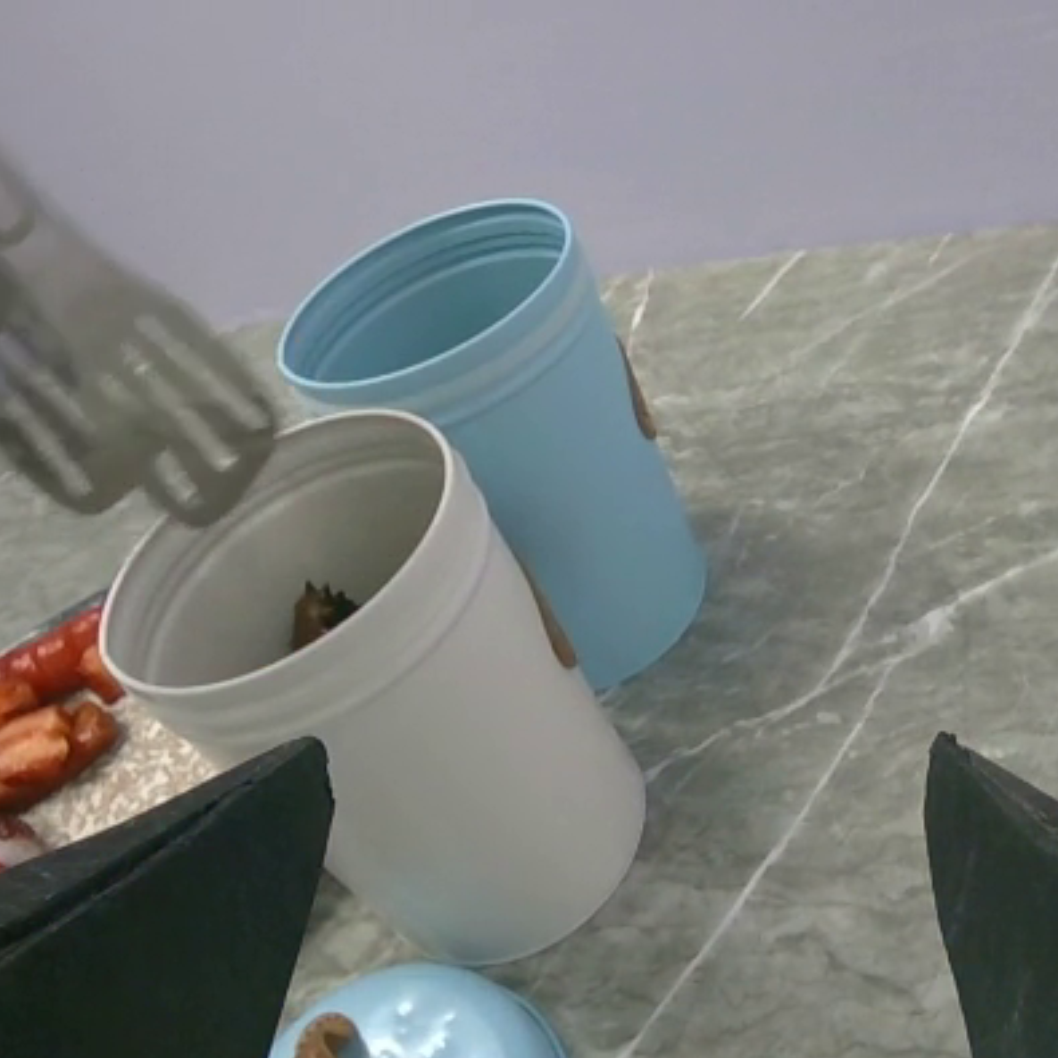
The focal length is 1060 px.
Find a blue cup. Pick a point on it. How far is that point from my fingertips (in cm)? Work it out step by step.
Where the fingertips would meet: at (619, 767), depth: about 14.9 cm
Blue cup: at (467, 301), depth: about 39.9 cm
Ahead = object depth - fingertip depth = 39.9 - 14.9 = 25.0 cm
Right of the fingertips: about -6.7 cm
Down from the fingertips: about -14.6 cm
Straight-line distance = sqrt(ahead^2 + right^2 + down^2) = sqrt(25.0^2 + (-6.7)^2 + (-14.6)^2) = 29.7 cm
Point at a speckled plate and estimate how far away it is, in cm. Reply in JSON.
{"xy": [151, 764], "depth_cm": 46.0}
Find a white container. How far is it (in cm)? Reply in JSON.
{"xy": [486, 778], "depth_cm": 29.8}
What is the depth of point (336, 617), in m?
0.337
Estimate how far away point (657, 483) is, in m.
0.399
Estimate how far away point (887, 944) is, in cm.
31.5
